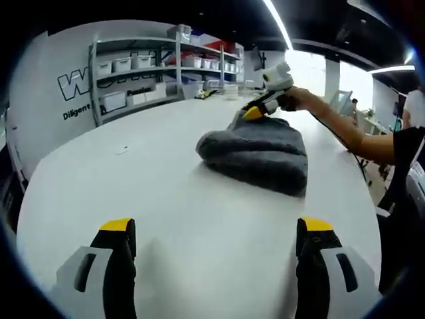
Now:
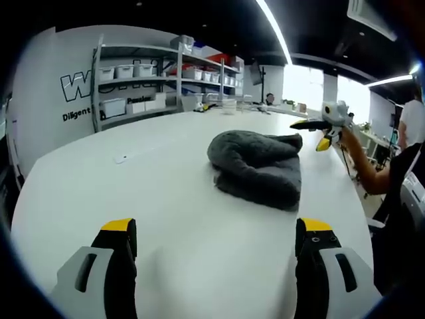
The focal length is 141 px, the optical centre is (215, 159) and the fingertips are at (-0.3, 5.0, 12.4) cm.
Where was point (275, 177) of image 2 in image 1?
[279, 162]
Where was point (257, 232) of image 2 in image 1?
[262, 221]
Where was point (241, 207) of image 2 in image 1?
[244, 194]
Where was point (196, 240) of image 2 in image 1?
[196, 231]
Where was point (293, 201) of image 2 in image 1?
[300, 186]
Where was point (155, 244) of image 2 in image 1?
[153, 236]
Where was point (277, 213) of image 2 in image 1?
[283, 200]
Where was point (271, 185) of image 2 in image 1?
[276, 171]
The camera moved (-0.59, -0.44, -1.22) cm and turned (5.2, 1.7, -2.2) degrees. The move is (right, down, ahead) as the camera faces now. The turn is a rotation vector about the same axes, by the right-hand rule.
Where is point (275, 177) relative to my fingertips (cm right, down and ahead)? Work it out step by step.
In image 1: (279, 162)
Lens distortion: small
With the camera's turn undone = (279, 162) rotated by (-5.2, -1.7, 2.2) degrees = (274, 177)
Parallax in x = 274 - 275 = -1 px, too small to triangulate
Depth ≈ 19.8 cm
Right of the camera ≈ 9.1 cm
Down from the camera ≈ 2.7 cm
From the fingertips = (right, down, depth) - fingertips = (9.1, 2.7, 19.8) - (-0.3, 5.0, 12.4) = (9.4, -2.3, 7.4) cm
If I closed now, would that point be between the fingertips? no
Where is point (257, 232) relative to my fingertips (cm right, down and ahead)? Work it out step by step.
In image 1: (262, 221)
Lens distortion: too large to triangulate
Depth ≈ 15.7 cm
Right of the camera ≈ 5.5 cm
Down from the camera ≈ 9.5 cm
From the fingertips = (right, down, depth) - fingertips = (5.5, 9.5, 15.7) - (-0.3, 5.0, 12.4) = (5.8, 4.5, 3.3) cm
If I closed now, would that point be between the fingertips? no
